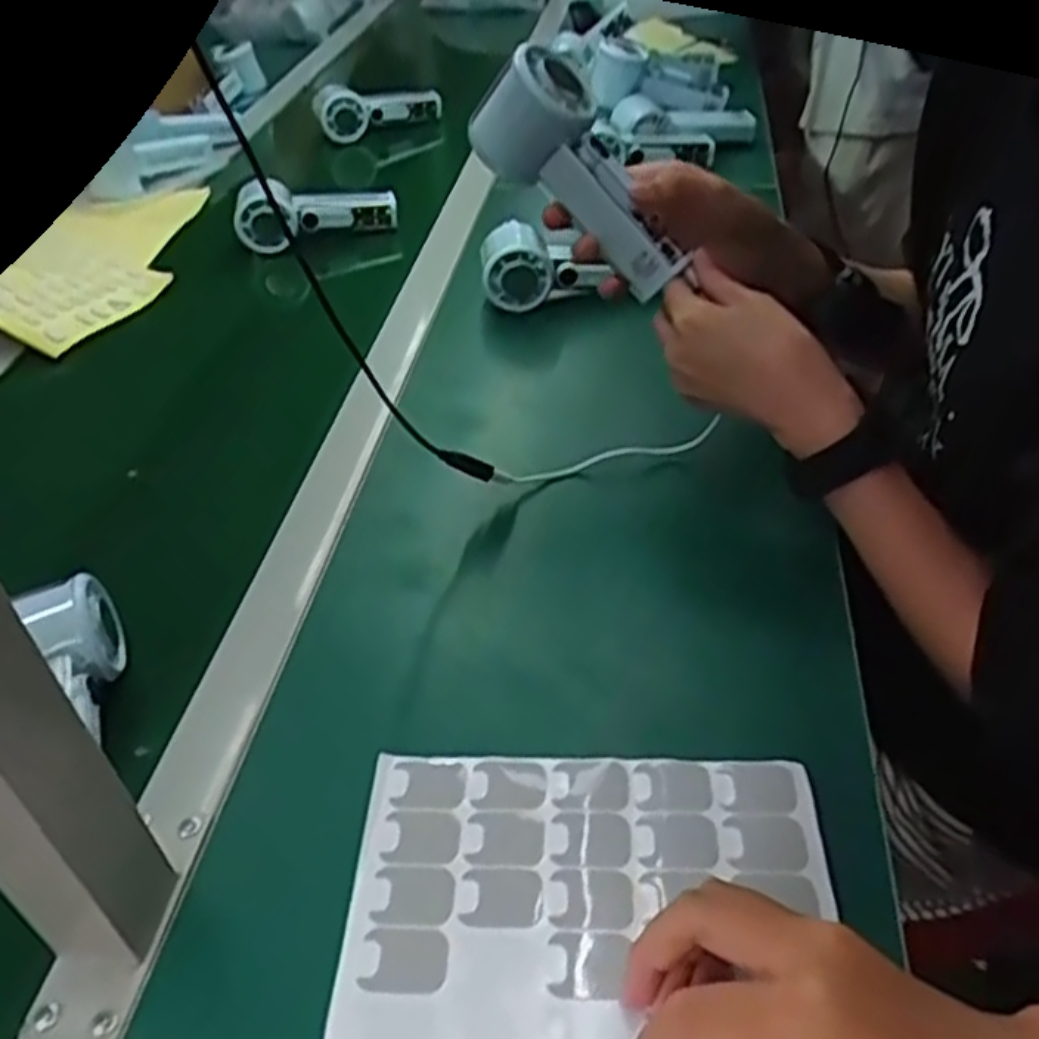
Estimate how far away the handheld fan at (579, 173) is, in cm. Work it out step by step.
Edges: (496, 82), (688, 273)
True size ~ 16.1 cm
Size in the image = sqrt((688 - 496)**2 + (273 - 82)**2) = 271 px
Focal length ~ 930 px
Distance from the camera = focal length * true size / size in the image = 930 * 16.1 / 271 = 55.3 cm
